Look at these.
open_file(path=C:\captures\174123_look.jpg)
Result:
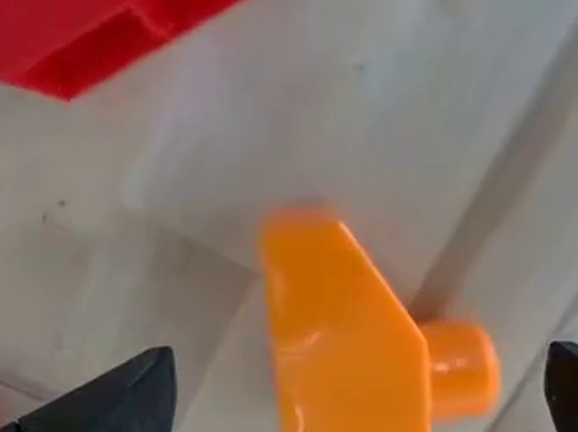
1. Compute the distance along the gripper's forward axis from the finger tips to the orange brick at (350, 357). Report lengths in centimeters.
It's 2.9 cm.
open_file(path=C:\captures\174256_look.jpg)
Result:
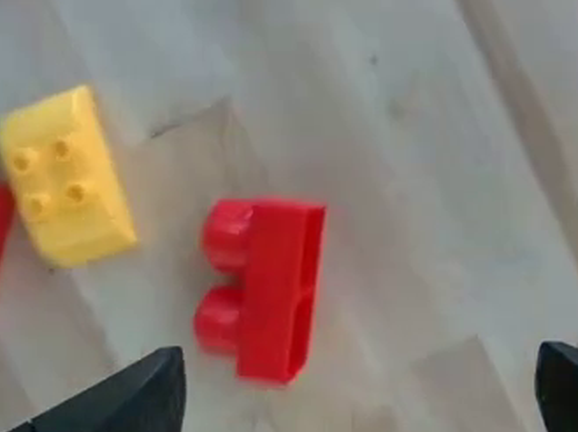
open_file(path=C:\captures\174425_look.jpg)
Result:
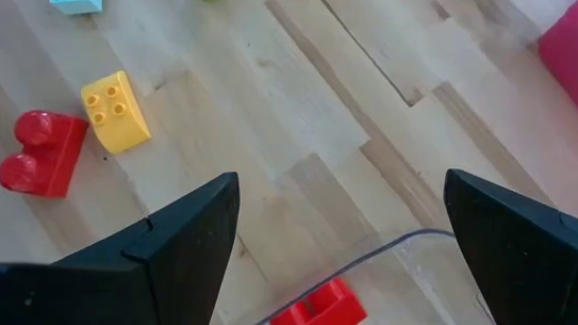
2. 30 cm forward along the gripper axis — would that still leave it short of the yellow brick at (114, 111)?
no
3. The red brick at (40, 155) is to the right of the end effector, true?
no
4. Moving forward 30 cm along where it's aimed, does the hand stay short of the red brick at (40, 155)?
no
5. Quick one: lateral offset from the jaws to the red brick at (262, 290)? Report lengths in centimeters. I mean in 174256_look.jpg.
It's 3.1 cm to the left.
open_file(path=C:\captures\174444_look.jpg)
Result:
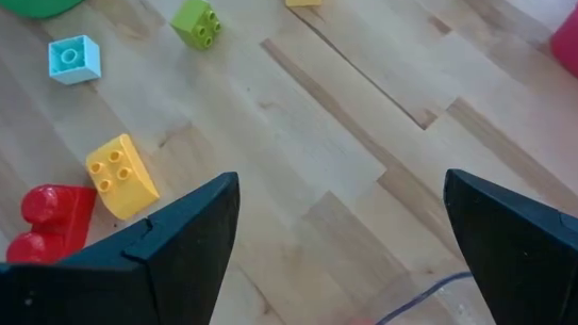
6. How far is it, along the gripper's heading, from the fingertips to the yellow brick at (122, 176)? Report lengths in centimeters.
The yellow brick at (122, 176): 13.6 cm.
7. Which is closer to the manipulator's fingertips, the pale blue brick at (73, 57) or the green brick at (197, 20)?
Go with the green brick.
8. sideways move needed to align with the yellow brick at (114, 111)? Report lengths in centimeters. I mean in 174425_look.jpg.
About 16.8 cm to the left, I think.
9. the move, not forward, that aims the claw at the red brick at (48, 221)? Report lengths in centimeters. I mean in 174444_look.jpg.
Slide 20.1 cm to the left and 8.8 cm down.
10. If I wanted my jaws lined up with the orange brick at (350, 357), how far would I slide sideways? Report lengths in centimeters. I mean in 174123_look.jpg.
Probably 0.4 cm to the left.
